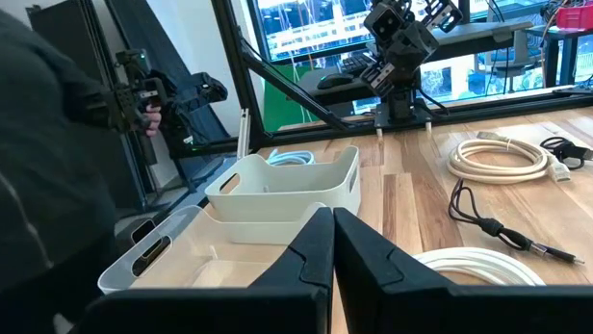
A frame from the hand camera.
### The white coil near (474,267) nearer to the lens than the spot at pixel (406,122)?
Yes

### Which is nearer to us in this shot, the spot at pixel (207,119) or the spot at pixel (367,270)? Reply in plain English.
Between the spot at pixel (207,119) and the spot at pixel (367,270), the one that comes first in depth is the spot at pixel (367,270).

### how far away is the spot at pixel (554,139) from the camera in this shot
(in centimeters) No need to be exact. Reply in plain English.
In this image, the depth of the spot at pixel (554,139) is roughly 49 cm.

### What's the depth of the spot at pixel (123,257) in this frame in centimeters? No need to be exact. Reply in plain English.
Relative to the camera, the spot at pixel (123,257) sits at a depth of 32 cm.

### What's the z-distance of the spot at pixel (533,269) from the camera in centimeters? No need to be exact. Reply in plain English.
The distance between the lens and the spot at pixel (533,269) is 28 cm.

